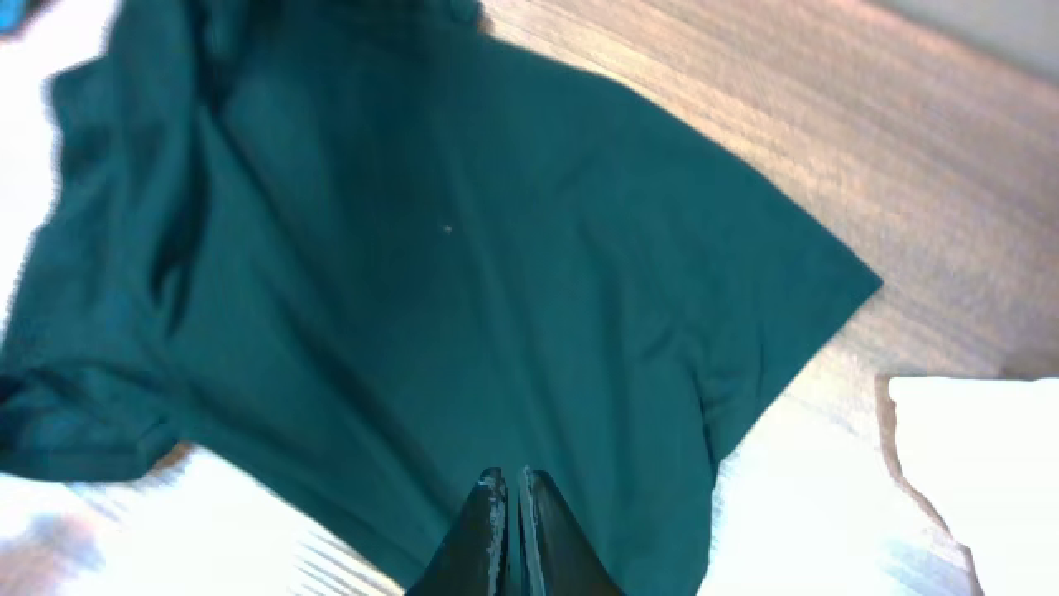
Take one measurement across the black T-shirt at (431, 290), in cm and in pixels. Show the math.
True size ≈ 51.9 cm
Opposite edges: (59, 185), (782, 390)
Apparent size = √((782 − 59)² + (390 − 185)²) = 752 px
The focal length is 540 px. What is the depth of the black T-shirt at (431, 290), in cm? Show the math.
Depth = focal length × true size / apparent size = 540 × 51.9 / 752 = 37.3 cm
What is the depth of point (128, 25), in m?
0.350
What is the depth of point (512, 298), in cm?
38.3
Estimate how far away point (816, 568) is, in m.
0.359
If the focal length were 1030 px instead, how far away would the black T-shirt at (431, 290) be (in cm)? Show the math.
Depth = focal length × true size / apparent size = 1030 × 51.9 / 752 = 71.1 cm
